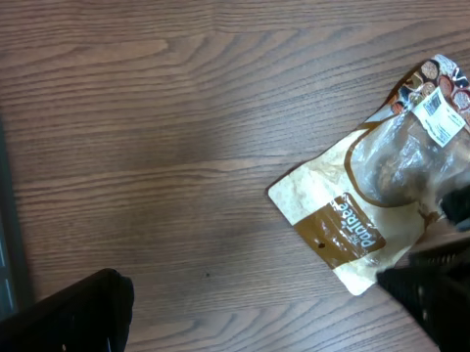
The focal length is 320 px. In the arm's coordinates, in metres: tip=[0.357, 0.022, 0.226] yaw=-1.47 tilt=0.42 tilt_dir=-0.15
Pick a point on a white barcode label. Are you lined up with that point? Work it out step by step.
White barcode label: pixel (442, 121)
Spot straight below the gripper: (253, 197)
Offset right in the image ≈ 0.190 m
Offset up in the image ≈ 0.080 m
Image right, in the arm's axes = (cos(yaw), sin(yaw)) = (cos(-1.47), sin(-1.47)) = (0.101, -0.995)
Image up, in the arm's axes = (-sin(yaw), cos(yaw)) = (0.995, 0.101)
Move = offset right × image right + offset up × image up = 0.190 × (0.101, -0.995) + 0.080 × (0.995, 0.101) = (0.099, -0.181) m
New position = tip + move = (0.357, 0.022) + (0.099, -0.181) = (0.456, -0.159) m
Length of the move = √(0.099² + (-0.181)²) = 0.206 m
Lined up (within 0.02 m)? 0.206 ≥ 0.02, so no
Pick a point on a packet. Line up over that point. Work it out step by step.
Packet: pixel (357, 197)
Spot straight below the gripper: (253, 197)
Offset right in the image ≈ 0.105 m
Offset up in the image ≈ 0.002 m
Image right, in the arm's axes = (cos(yaw), sin(yaw)) = (cos(-1.47), sin(-1.47)) = (0.101, -0.995)
Image up, in the arm's axes = (-sin(yaw), cos(yaw)) = (0.995, 0.101)
Move = offset right × image right + offset up × image up = 0.105 × (0.101, -0.995) + 0.002 × (0.995, 0.101) = (0.013, -0.104) m
New position = tip + move = (0.357, 0.022) + (0.013, -0.104) = (0.370, -0.082) m
Length of the move = √(0.013² + (-0.104)²) = 0.105 m
Lined up before the move (within 0.02 m)? 0.105 ≥ 0.02, so no
